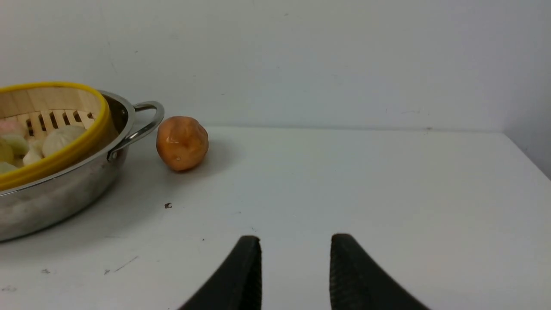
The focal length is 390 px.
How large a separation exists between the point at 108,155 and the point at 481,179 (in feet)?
1.358

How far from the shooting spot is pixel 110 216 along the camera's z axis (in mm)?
407

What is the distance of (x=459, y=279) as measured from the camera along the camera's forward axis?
326 millimetres

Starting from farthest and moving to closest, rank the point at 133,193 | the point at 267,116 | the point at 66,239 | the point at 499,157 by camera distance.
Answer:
the point at 267,116 > the point at 499,157 > the point at 133,193 > the point at 66,239

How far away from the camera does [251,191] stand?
1.454 feet

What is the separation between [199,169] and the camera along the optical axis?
486 millimetres

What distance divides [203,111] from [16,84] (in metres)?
0.293

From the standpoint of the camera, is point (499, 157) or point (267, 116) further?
point (267, 116)

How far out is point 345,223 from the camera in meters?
0.391

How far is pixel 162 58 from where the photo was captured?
554 millimetres

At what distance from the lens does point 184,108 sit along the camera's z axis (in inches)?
23.34

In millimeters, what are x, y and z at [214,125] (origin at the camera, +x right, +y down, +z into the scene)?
(-107, -55, 596)

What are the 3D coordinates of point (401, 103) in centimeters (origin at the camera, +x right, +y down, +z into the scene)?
(16.5, -8.3, 54.9)

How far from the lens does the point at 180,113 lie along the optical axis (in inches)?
23.58

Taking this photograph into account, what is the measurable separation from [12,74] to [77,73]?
0.354 feet

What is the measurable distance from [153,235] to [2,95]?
0.296 metres

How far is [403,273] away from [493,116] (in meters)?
0.327

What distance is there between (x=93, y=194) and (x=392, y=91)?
15.54 inches

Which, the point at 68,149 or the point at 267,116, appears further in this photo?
the point at 267,116

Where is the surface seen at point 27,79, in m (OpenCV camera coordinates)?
(-0.390, -0.126, 0.595)

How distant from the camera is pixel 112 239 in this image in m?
0.376

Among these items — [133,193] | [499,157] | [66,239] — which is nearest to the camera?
[66,239]

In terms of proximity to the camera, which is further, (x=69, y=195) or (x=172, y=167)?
(x=172, y=167)
